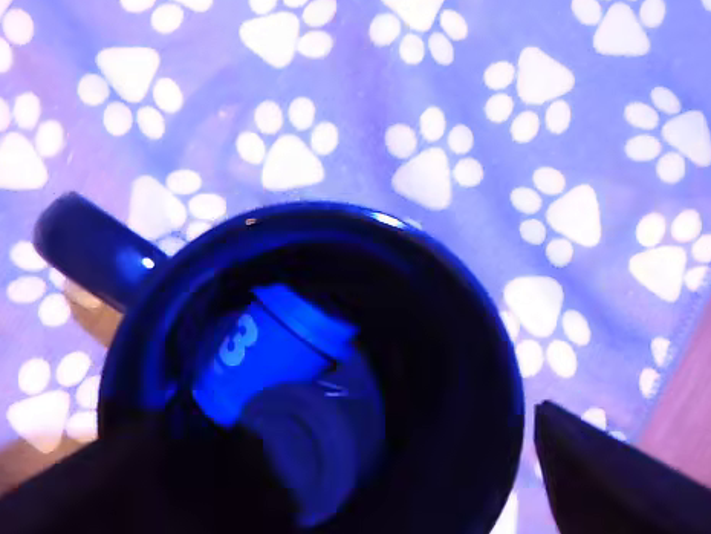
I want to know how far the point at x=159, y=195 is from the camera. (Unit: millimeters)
Around 223 mm.
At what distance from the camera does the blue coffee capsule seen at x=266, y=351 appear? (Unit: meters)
Around 0.187 m.
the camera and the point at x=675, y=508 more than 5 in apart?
No.
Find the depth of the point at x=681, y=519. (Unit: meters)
Around 0.086 m.
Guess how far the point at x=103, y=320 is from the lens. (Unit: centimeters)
Around 21.7 cm.
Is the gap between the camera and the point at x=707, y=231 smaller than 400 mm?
Yes.
